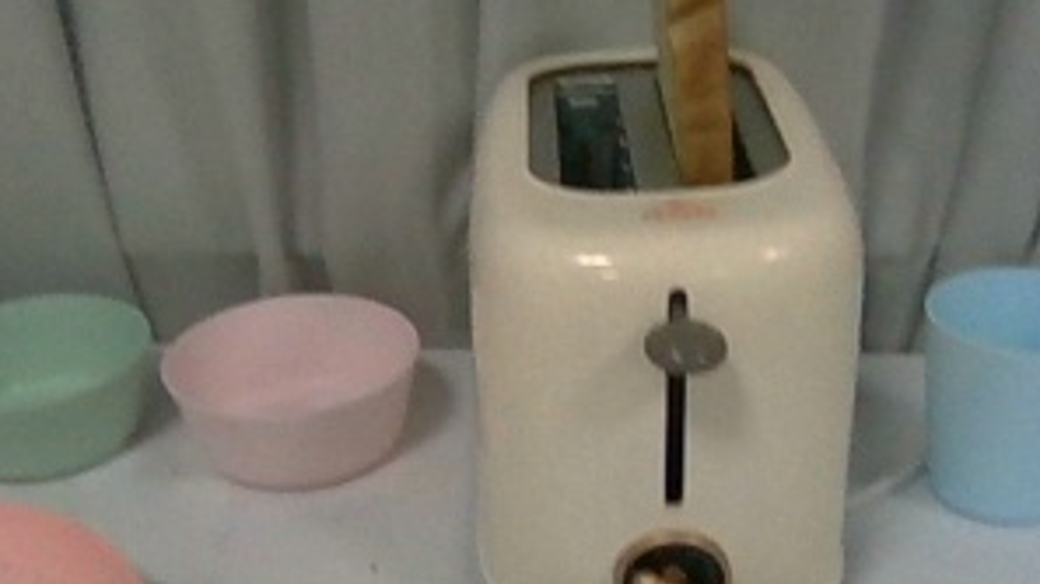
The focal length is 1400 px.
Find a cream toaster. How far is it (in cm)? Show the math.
Location: (663, 319)
Endpoints: (474, 340), (856, 340)
Span in the image = 856 − 474 = 382 px
Real span ≈ 12.5 cm
Distance from the camera = focal length × real span ÷ span in the image = 1400 × 12.5 ÷ 382 = 45.8 cm
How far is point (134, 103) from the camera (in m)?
0.671
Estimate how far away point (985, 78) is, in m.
0.582
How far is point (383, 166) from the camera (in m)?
0.654
